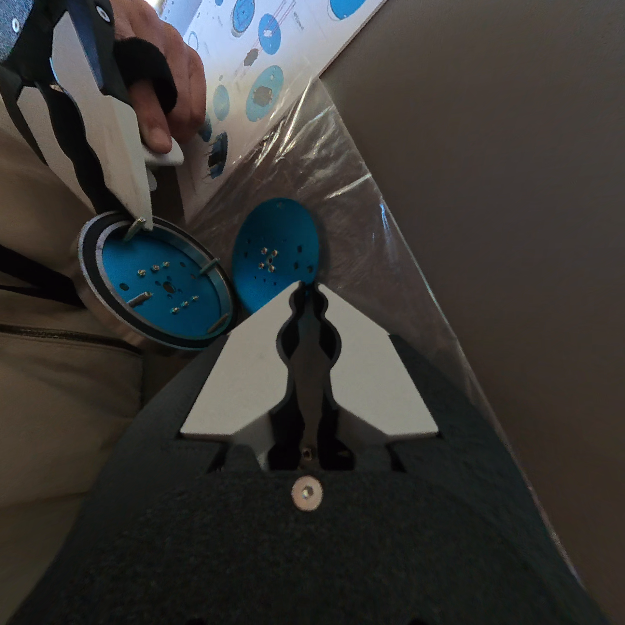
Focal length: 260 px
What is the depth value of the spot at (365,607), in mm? 38mm.
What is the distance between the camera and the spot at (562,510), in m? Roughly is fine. 0.09m.
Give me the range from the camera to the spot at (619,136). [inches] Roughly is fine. 3in.
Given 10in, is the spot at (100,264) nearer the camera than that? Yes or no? Yes.
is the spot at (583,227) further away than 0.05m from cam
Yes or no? Yes.
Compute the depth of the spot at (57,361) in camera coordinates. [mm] 223mm.
